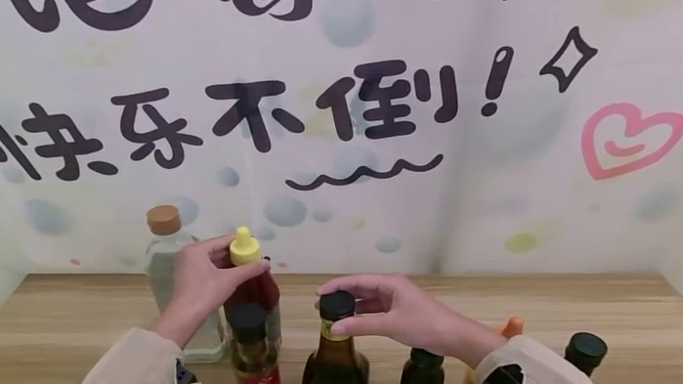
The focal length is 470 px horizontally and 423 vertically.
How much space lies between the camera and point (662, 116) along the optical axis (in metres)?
0.60

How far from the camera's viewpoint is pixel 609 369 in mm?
611

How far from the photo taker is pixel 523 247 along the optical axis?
720mm

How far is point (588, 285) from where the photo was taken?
0.74m

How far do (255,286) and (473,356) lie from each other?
23.8cm

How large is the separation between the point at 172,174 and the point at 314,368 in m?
0.33

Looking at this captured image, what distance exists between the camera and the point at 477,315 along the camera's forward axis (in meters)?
0.70

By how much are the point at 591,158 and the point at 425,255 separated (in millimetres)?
266

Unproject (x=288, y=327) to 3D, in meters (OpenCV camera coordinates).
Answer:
(-0.087, 0.246, 0.745)

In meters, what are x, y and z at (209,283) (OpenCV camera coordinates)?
(-0.121, 0.092, 0.415)

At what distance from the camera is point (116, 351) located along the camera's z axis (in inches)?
12.87

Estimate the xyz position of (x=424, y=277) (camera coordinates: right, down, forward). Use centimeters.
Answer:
(13.3, 15.5, 75.3)

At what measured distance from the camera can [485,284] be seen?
753mm

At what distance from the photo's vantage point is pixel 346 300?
16.04 inches

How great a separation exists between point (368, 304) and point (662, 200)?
1.533ft

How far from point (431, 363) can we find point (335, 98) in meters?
0.33

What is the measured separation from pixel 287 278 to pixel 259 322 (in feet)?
1.20

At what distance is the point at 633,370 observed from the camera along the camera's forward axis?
0.60m
